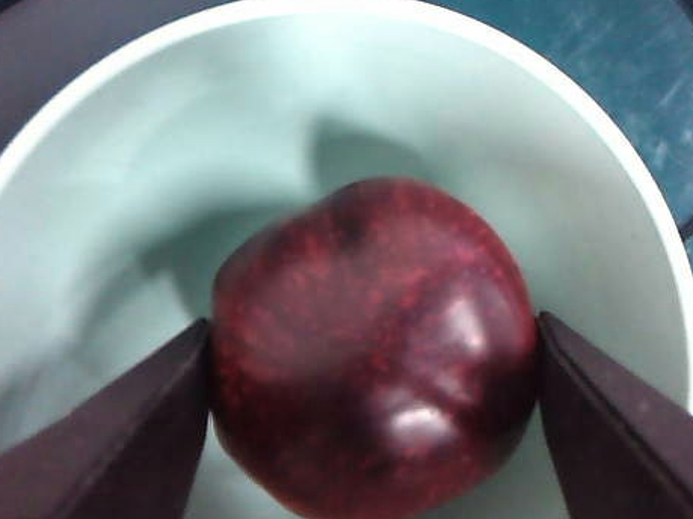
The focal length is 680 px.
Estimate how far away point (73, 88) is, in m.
0.111
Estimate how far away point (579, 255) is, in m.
0.136
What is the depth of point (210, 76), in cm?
13.1
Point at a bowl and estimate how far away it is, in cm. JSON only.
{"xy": [260, 103], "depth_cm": 14.6}
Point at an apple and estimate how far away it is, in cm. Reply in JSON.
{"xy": [373, 373], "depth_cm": 9.6}
